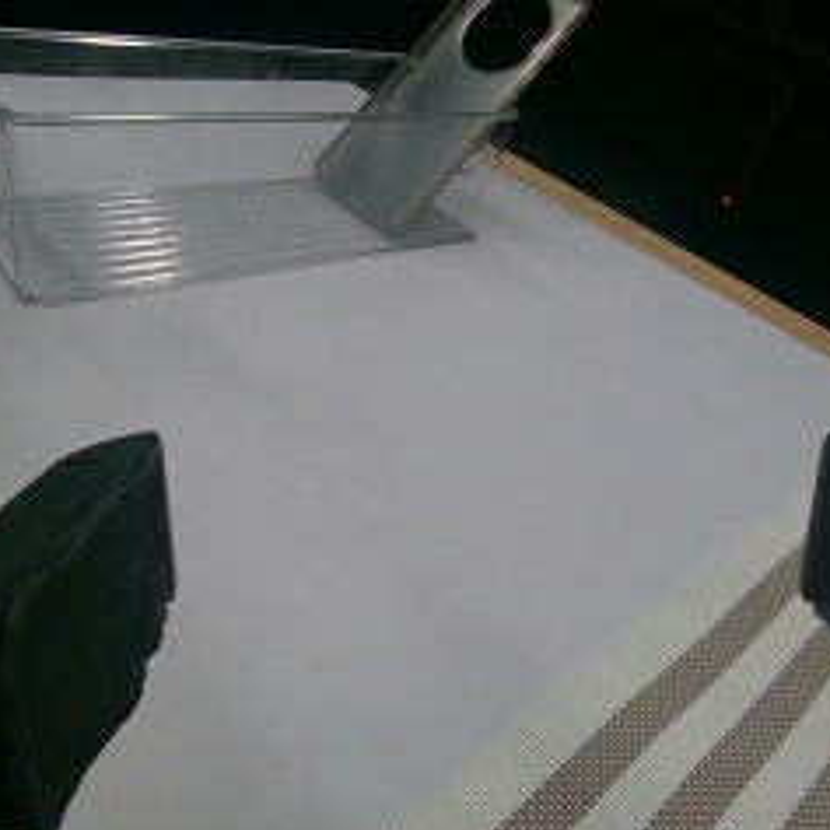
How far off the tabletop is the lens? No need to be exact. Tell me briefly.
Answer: The camera is at 17 centimeters.
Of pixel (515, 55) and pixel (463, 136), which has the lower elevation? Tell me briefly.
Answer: It's pixel (463, 136).
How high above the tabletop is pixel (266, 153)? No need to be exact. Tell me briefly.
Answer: Its height is 5 centimeters.
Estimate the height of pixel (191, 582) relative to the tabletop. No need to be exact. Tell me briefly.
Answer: Its height is 0 centimeters.
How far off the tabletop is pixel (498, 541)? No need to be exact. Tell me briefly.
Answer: Its height is 0 centimeters.
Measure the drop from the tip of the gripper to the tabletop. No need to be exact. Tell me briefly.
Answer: The drop is 10 centimeters.
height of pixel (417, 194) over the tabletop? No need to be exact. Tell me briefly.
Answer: Its height is 3 centimeters.
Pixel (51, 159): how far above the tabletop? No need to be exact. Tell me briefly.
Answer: It's 5 centimeters up.
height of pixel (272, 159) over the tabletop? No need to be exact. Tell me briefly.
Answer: Its height is 5 centimeters.
